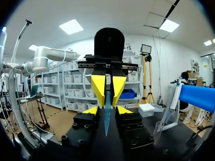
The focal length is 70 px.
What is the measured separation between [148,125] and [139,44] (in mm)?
2568

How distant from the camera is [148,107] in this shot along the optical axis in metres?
0.495

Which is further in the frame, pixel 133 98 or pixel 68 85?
pixel 68 85

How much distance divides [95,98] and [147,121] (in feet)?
5.414

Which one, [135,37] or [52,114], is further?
[135,37]

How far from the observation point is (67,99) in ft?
7.416

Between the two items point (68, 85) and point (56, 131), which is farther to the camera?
point (68, 85)

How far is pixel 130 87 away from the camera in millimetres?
2304

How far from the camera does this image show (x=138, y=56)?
67.07 inches

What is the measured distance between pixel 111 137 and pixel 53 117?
7.160ft

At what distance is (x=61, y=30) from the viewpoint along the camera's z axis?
1.637 metres

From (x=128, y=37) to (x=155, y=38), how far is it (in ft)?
3.698

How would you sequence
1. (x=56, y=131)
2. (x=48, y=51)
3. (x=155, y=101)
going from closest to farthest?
(x=48, y=51)
(x=56, y=131)
(x=155, y=101)

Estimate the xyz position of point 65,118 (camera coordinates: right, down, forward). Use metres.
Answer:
(-1.183, 1.062, 1.637)

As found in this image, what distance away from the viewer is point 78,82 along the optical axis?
2033mm

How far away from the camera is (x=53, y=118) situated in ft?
4.771

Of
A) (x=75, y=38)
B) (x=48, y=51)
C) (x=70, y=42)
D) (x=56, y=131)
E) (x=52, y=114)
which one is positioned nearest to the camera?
(x=48, y=51)

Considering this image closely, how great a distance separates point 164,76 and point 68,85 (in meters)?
3.544

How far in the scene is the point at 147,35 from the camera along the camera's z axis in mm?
2098

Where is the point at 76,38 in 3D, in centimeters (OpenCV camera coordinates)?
(-121.8, -164.3, 239.2)

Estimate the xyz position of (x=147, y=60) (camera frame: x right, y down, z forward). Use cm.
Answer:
(114.3, -57.0, 182.4)

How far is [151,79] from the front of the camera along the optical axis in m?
1.790

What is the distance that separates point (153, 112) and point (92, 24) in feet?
7.948
